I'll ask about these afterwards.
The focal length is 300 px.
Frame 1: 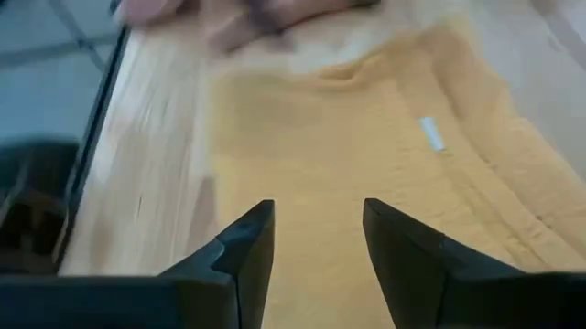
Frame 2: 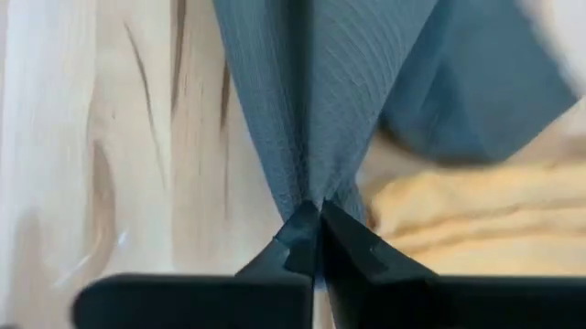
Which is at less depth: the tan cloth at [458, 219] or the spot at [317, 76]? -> the spot at [317, 76]
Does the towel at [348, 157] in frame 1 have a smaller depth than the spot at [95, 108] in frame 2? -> no
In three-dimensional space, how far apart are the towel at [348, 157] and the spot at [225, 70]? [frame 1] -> 0.153 m
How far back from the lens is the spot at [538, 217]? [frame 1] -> 0.177 m
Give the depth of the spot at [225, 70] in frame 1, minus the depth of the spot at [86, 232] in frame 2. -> 0.120 m
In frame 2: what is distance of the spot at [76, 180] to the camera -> 0.170 m
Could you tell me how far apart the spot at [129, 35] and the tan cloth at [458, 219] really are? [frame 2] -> 0.247 m
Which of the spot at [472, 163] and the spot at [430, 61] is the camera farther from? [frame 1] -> the spot at [430, 61]
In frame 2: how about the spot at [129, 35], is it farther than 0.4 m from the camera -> no
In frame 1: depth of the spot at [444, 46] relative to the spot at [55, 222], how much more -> 0.035 m
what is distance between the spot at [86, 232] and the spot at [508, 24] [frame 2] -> 0.327 m
